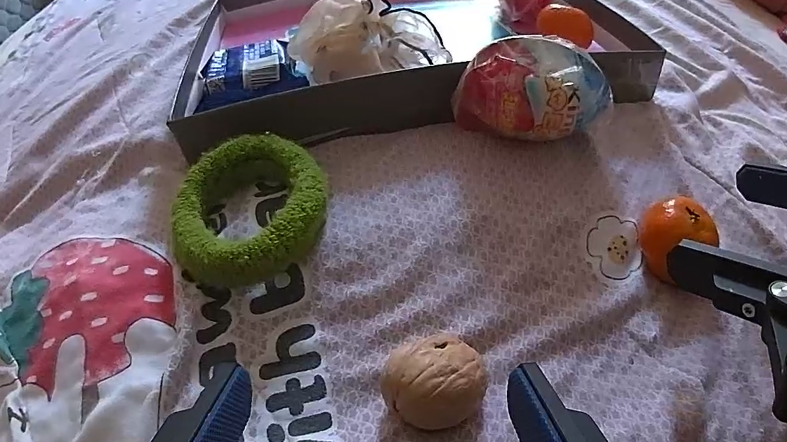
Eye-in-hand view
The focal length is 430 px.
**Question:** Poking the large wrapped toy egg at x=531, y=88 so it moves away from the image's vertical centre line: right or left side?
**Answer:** left

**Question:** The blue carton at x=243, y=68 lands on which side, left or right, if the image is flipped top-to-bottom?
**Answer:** left

